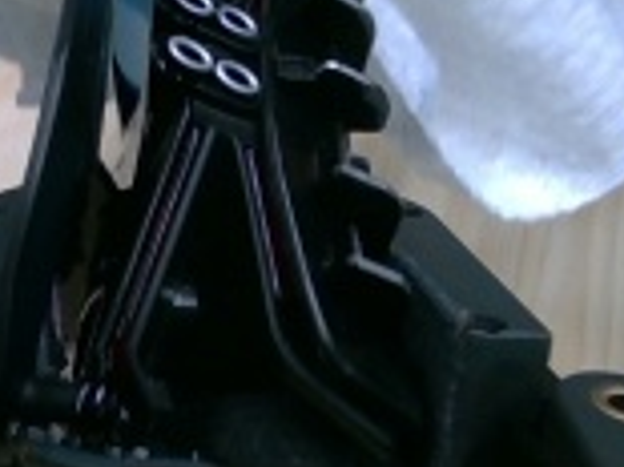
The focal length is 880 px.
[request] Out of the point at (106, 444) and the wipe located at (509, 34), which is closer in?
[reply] the point at (106, 444)
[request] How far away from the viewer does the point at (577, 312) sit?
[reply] 251 mm
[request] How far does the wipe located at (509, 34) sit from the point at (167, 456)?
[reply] 81 mm
